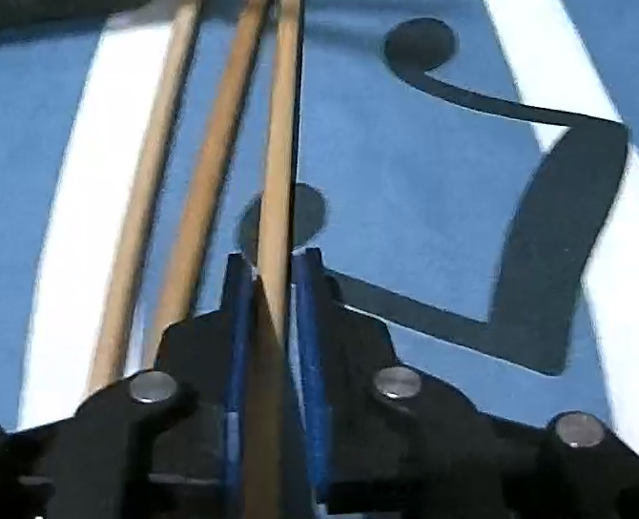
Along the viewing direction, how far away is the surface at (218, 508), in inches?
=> 2.8 in
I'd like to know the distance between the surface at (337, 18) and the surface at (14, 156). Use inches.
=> 4.3 in
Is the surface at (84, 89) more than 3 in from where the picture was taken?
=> yes
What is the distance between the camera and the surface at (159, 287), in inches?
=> 5.3 in
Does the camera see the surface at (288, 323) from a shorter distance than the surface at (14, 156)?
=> yes
